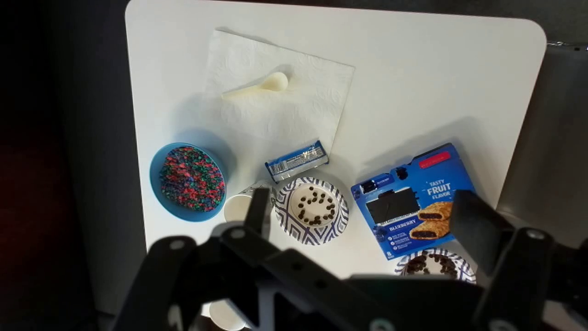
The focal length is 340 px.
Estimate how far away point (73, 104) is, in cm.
143.5
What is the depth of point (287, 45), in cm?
61.9
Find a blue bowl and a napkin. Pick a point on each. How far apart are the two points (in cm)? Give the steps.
Blue bowl: at (158, 184), depth ≈ 73.9 cm
Napkin: at (321, 108), depth ≈ 63.8 cm
Gap in the image plane ≈ 38.0 cm
Depth gap = 73.9 − 63.8 = 10.1 cm
Distance = √(gap in the image plane² + depth gap²) = √(38.0² + 10.1²) = 39.3 cm
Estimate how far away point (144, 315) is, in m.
0.08
